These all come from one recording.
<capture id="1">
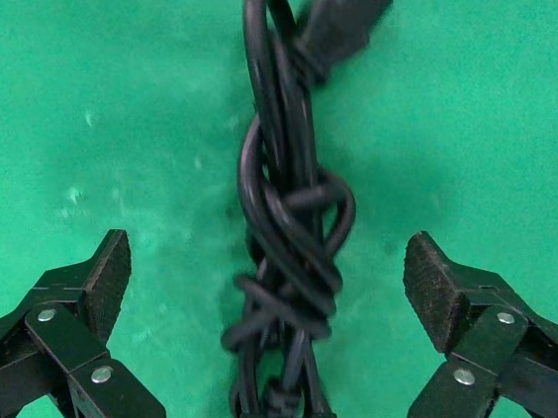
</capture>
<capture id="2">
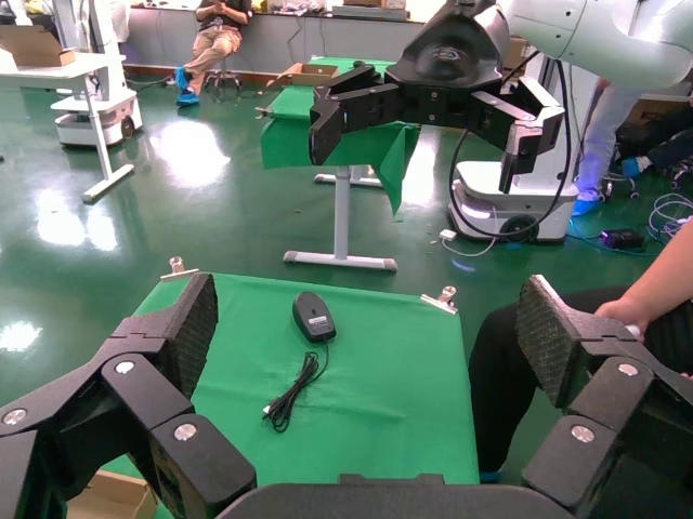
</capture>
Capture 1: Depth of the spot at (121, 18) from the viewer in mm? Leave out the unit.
154
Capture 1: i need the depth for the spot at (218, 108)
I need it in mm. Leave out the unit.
164
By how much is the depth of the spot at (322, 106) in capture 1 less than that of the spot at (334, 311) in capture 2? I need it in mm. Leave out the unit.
644
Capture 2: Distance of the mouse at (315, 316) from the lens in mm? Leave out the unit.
779
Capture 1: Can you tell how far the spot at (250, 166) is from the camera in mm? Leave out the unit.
146
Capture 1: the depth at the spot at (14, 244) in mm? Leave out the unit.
167
